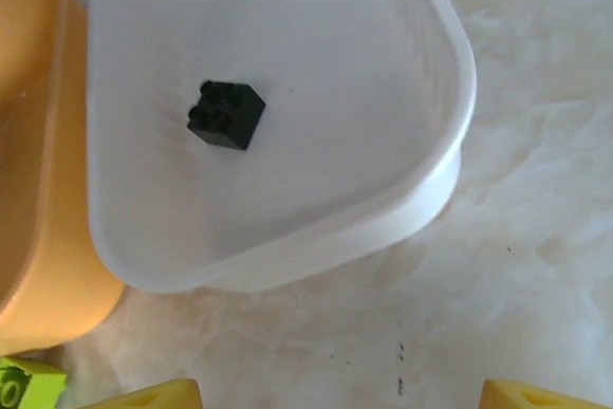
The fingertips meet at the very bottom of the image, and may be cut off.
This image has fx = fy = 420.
- the white container located at 360,70 L/R of the fingertips: right
- Wrist image vertical direction from the tool axis for the white container located at 360,70: up
- range to the white container located at 360,70 (centimetres): 22.5
